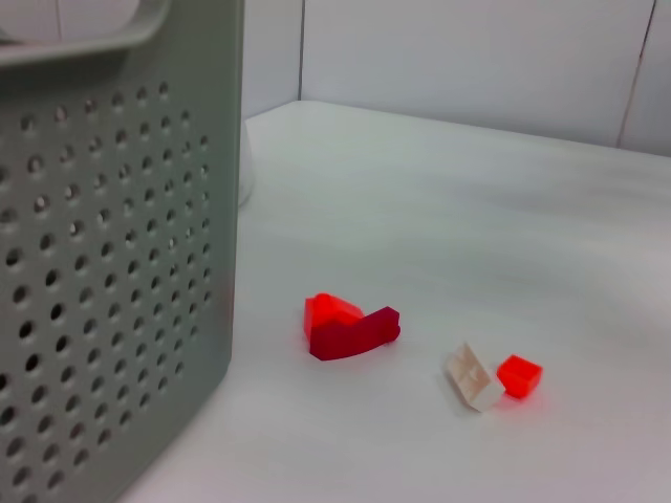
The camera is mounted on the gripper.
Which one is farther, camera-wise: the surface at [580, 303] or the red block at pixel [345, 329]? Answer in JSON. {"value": "surface at [580, 303]"}
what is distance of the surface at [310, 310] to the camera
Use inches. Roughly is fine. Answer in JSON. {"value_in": 13}
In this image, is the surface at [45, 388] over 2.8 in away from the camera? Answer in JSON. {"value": true}
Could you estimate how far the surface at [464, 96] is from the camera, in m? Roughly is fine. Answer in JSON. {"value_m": 0.76}
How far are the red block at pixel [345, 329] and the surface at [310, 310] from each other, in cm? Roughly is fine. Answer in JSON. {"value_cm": 2}
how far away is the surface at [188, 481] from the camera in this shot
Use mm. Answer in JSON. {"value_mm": 242}
